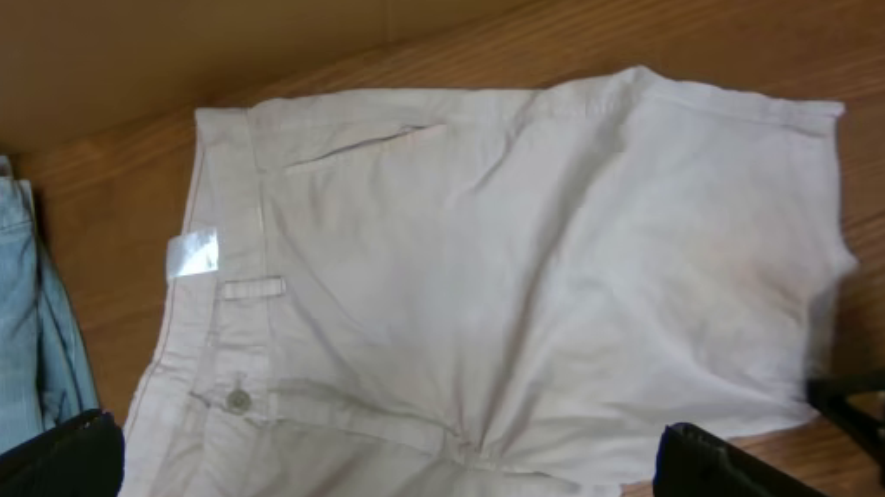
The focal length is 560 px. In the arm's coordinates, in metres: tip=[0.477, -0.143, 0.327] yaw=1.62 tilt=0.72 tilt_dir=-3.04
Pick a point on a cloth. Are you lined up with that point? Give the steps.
Cloth: pixel (532, 267)
Spot straight below the gripper: (408, 408)
Gap right in the picture: about 0.095 m
Gap up in the picture: about 0.106 m
Picture right, in the arm's axes = (cos(yaw), sin(yaw)) = (cos(1.62), sin(1.62)) = (-0.049, 0.999)
Picture up, in the arm's axes = (-sin(yaw), cos(yaw)) = (-0.999, -0.049)
Move = gap right * picture right + gap up * picture up = 0.095 * (-0.049, 0.999) + 0.106 * (-0.999, -0.049) = (-0.111, 0.090) m
New position = tip + move = (0.477, -0.143) + (-0.111, 0.090) = (0.366, -0.053) m
Length of the move = sqrt((-0.111)^2 + 0.090^2) = 0.143 m
Lined up (within 0.02 m)? 0.143 >= 0.02, so no
